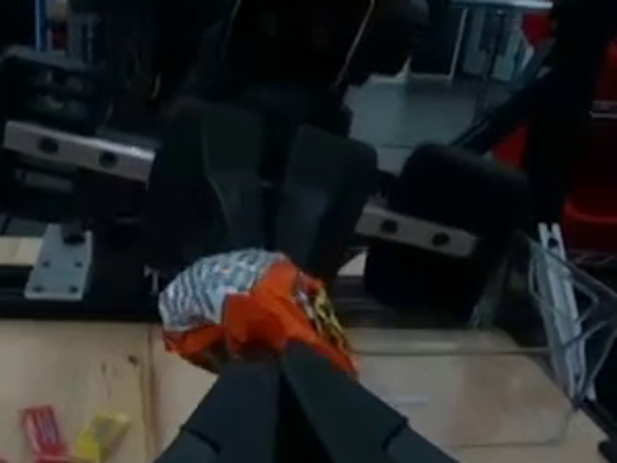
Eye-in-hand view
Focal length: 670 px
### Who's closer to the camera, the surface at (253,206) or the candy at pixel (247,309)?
candy at pixel (247,309)

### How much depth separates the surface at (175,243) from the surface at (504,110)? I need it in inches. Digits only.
14.8

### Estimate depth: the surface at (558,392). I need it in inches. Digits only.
22.4

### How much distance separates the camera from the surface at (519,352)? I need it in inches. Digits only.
24.3

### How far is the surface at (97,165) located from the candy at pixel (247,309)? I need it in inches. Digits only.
4.3

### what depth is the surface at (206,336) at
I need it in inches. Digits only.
5.3

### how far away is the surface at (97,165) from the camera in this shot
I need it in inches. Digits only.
8.5

